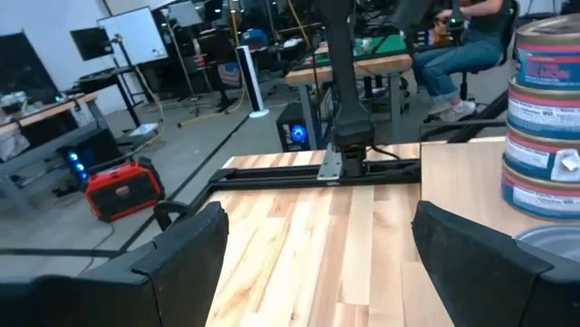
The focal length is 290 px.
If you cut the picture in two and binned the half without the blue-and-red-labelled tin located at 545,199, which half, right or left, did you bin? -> Left.
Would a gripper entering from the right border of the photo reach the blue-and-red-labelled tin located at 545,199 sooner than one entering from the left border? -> Yes.
